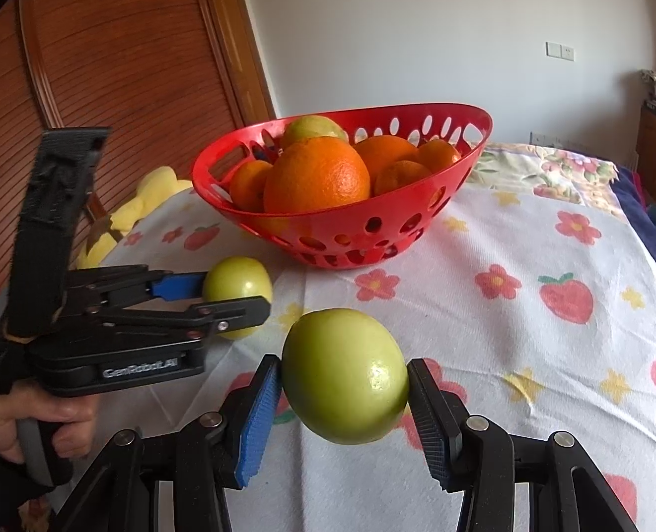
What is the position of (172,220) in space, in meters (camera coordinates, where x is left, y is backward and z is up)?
(0.231, -0.411, 0.070)

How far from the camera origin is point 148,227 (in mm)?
416

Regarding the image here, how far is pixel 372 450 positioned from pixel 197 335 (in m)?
0.106

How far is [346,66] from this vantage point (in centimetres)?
168.9

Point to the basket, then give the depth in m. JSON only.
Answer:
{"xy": [351, 232], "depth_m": 0.175}

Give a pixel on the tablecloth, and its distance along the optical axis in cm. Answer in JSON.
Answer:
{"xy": [550, 401], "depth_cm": 12.9}

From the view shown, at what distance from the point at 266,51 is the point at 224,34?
3.521ft

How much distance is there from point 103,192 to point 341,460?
0.926 metres

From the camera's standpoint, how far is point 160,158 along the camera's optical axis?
2.810ft

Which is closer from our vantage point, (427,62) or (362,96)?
(427,62)

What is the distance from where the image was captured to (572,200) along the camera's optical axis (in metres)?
0.672

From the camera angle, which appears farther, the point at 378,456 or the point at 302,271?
the point at 302,271

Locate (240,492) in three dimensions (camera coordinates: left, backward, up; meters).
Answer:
(0.051, -0.131, -0.125)

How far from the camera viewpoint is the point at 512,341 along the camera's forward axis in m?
0.165

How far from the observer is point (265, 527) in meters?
0.114

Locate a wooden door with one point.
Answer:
(103, 54)

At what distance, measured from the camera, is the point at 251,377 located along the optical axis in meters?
0.190

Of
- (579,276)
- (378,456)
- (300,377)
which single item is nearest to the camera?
(300,377)

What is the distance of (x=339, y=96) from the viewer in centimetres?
187.3

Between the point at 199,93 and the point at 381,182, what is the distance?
3.506ft
